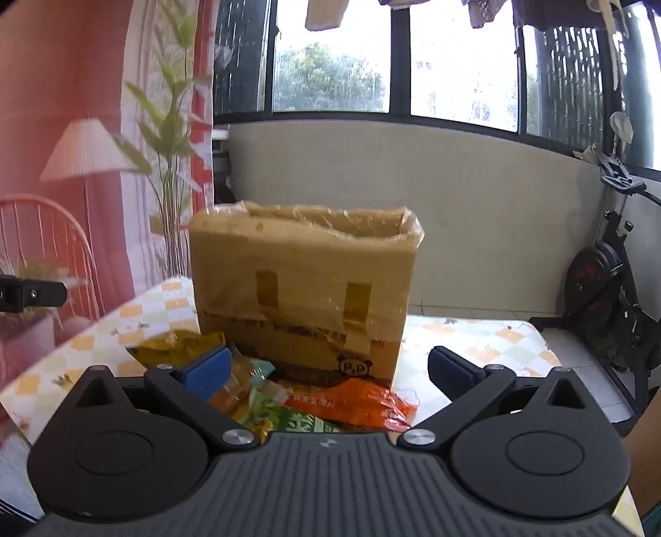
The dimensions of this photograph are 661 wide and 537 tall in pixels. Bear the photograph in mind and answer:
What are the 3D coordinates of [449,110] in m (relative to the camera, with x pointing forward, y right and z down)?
(1.436, 0.677, -0.898)

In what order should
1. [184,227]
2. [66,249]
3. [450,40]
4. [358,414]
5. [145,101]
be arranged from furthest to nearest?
1. [450,40]
2. [184,227]
3. [145,101]
4. [66,249]
5. [358,414]

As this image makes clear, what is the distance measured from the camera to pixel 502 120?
1.388 m

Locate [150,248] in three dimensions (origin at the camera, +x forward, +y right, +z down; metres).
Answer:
(0.730, -0.469, -0.067)

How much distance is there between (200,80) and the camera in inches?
29.91

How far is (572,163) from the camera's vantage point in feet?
4.093

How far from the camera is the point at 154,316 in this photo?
0.578m

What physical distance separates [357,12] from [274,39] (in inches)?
20.00

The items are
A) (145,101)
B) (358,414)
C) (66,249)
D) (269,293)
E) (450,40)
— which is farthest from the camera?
(450,40)

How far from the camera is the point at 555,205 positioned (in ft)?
4.461

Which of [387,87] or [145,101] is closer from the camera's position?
[145,101]

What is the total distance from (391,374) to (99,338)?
538mm

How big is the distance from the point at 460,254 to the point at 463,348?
118.5 cm

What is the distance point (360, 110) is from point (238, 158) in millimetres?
717

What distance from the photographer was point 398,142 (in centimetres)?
141.6

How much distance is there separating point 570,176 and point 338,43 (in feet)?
4.960

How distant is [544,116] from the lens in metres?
1.313

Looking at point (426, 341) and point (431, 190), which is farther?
point (431, 190)

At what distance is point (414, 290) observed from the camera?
169.5 centimetres

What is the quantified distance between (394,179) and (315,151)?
0.426 meters

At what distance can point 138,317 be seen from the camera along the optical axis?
0.567m

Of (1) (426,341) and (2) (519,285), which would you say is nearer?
(1) (426,341)

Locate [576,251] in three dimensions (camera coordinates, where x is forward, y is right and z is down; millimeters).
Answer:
(1416, 1513, -137)
